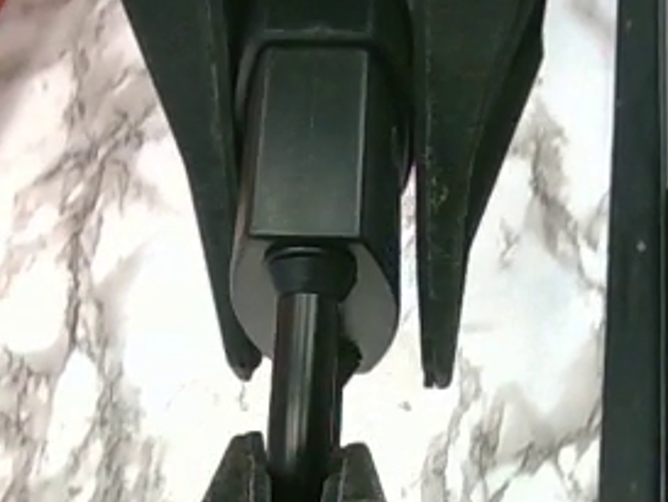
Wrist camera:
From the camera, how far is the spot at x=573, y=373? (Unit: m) 0.538
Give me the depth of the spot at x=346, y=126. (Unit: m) 0.141
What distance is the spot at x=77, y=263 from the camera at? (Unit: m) 0.587
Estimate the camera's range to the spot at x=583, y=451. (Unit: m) 0.510
